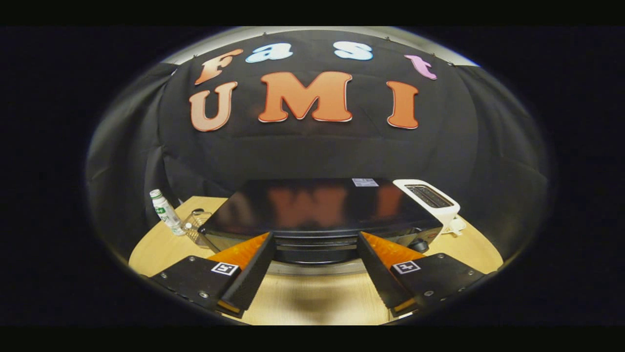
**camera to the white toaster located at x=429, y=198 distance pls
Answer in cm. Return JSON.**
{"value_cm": 34.9}

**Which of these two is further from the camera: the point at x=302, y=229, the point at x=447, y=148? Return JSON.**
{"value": "point at x=447, y=148"}

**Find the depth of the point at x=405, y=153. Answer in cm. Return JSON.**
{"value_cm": 62.7}

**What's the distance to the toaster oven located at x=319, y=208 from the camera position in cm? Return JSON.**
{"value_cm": 24.4}

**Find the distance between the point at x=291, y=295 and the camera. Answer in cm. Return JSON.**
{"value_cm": 23.2}

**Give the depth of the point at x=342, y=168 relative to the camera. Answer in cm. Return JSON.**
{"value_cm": 67.1}

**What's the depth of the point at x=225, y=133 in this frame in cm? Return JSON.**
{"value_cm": 62.0}

